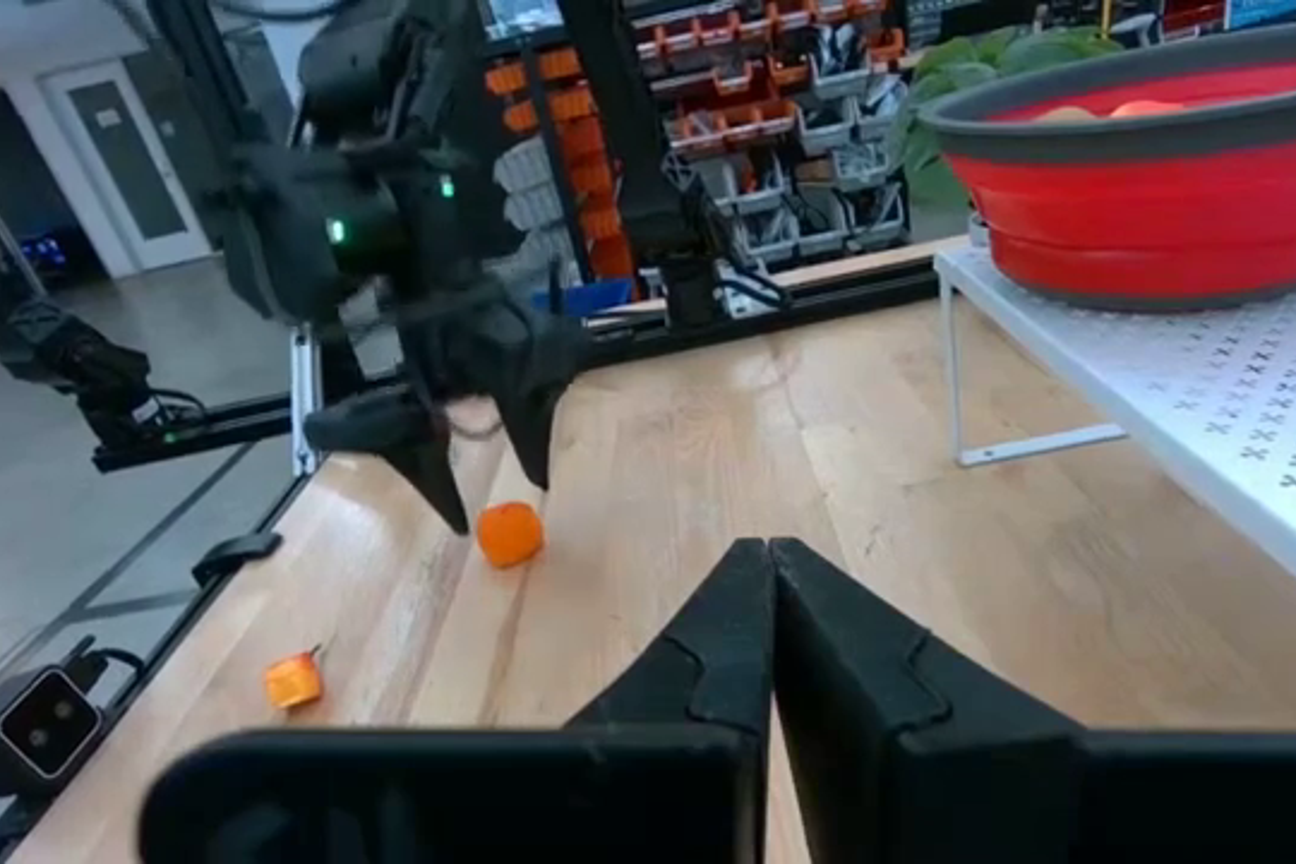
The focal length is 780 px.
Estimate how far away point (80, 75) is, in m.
4.716
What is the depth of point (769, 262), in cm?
236.3
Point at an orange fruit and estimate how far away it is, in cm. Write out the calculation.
Location: (510, 531)
Edges: (478, 535), (541, 535)
Apparent span = 541 - 478 = 63 px
True span ≈ 3.9 cm
Depth = focal length · true span / apparent span = 780 · 3.9 / 63 = 48.3 cm
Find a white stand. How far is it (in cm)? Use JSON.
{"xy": [1054, 442], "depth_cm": 48.6}
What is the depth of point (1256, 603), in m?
0.341
